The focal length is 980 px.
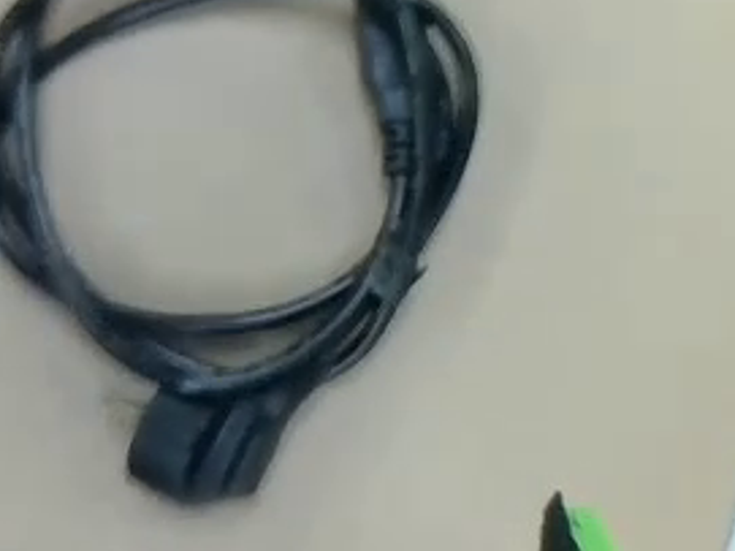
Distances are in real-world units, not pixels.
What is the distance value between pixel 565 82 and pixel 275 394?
0.139 meters

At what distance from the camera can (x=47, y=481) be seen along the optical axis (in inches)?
12.02

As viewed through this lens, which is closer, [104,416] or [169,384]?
[169,384]

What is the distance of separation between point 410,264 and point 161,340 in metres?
0.081

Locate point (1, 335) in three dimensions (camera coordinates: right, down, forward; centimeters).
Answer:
(-11.9, 1.9, 30.5)

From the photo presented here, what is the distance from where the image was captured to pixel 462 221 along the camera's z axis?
0.316 meters

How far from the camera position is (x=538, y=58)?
0.318m

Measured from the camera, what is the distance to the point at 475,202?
1.038ft

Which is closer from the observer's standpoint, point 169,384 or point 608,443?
point 169,384

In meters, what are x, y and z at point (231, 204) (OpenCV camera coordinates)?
(-0.043, -0.023, 0.311)

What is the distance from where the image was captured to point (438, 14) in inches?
11.73

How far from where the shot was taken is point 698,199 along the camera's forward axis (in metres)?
0.322

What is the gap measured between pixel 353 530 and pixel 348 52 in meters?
0.155

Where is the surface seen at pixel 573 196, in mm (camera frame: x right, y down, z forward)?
(68, -26, 319)

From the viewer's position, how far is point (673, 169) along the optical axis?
32.1cm

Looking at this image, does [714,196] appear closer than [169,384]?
No

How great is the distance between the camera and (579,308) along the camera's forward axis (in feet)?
1.045

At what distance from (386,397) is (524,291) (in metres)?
0.056

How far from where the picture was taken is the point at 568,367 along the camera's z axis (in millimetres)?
318

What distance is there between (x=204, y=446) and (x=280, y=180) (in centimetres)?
8.8

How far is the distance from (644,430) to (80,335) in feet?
0.620
